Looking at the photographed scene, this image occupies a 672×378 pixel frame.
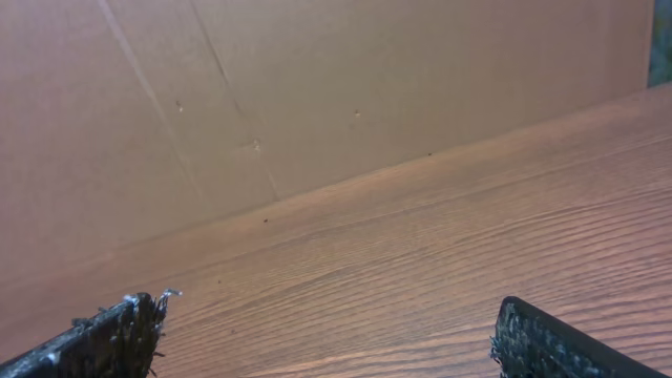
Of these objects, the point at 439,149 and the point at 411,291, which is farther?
the point at 439,149

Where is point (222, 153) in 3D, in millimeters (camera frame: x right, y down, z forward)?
(-204, -61, 626)

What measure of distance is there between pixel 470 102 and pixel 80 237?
2.695ft

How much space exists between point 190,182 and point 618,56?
30.00 inches

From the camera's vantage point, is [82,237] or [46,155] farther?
[82,237]

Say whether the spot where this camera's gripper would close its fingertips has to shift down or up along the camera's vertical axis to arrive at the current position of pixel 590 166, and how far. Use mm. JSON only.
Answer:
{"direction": "up", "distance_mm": 60}

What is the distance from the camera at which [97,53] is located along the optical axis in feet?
1.826

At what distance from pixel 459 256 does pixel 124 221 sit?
65.4 centimetres

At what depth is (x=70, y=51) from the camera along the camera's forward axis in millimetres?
559

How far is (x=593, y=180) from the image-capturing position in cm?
39.4

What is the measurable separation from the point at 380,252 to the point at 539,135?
33.1 centimetres

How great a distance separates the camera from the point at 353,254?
0.428m

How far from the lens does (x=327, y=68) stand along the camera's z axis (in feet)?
1.825

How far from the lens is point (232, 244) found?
0.567 metres

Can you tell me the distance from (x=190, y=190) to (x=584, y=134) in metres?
0.667

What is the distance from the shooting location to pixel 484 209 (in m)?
0.417

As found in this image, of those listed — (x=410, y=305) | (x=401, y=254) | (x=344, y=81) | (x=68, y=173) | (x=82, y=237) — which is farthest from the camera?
(x=82, y=237)

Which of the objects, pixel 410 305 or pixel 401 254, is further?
pixel 401 254

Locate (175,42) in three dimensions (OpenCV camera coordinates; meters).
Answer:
(-0.254, -0.233, 0.546)

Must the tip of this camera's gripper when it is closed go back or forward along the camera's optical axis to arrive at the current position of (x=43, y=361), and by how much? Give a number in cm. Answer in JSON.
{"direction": "back", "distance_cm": 3.6}

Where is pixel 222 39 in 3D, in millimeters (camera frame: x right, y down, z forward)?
(-178, -236, 542)

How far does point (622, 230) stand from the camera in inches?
12.48

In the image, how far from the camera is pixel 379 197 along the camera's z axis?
533 millimetres

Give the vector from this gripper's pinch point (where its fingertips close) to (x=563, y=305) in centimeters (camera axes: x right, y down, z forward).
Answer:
(18.7, 6.1, 17.9)

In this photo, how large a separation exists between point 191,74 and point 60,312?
1.490ft

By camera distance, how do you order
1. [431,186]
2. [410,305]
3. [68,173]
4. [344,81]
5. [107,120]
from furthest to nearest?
[68,173]
[107,120]
[344,81]
[431,186]
[410,305]

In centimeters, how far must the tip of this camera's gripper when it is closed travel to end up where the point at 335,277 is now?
31.5
